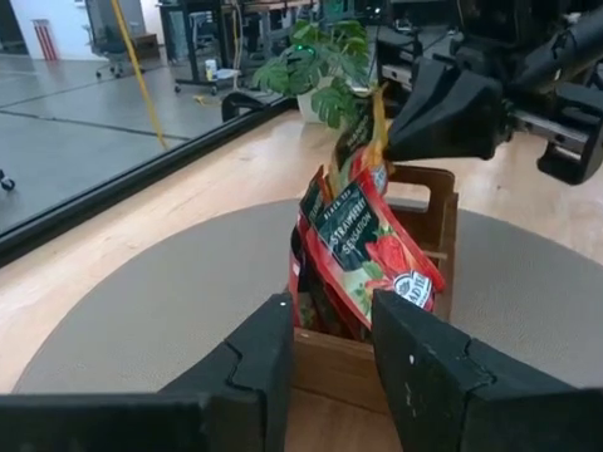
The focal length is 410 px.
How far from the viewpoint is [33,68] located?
502.9cm

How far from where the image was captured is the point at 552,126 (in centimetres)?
24.2

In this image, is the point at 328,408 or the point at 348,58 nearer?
the point at 328,408

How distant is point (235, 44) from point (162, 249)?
173.04 inches

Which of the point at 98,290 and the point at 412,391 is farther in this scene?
the point at 98,290

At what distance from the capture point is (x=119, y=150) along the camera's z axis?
9.318ft

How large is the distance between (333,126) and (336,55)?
10.8cm

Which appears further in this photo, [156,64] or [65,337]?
[156,64]

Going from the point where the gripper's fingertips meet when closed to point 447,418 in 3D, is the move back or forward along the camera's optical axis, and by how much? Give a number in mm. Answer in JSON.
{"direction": "back", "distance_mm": 46}

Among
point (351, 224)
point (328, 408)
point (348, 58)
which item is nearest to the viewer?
point (351, 224)

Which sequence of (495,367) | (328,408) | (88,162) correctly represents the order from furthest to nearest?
(88,162) > (328,408) > (495,367)

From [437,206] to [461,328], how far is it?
0.258 ft

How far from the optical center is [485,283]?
0.276m

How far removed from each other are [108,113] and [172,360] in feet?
13.178

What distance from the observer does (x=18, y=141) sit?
309.3 cm

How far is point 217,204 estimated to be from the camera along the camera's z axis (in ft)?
1.284

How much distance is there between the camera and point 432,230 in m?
0.275

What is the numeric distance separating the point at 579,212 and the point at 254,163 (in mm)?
326

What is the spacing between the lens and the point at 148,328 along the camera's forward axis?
9.78 inches

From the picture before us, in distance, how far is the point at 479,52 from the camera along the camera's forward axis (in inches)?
10.56

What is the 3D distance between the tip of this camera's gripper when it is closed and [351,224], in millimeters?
68

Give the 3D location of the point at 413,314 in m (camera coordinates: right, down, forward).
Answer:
(0.024, 0.019, 0.088)

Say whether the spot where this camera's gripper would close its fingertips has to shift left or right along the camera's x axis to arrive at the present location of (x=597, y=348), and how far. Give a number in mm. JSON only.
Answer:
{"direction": "right", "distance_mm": 155}

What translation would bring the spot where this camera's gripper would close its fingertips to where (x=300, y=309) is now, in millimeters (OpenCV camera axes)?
(-8, 15, 63)

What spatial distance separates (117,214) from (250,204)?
12.6cm

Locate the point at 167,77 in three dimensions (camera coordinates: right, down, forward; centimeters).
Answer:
(-159.4, -176.9, 480.0)

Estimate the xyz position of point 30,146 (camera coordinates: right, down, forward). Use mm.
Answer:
(-2023, -596, 2970)
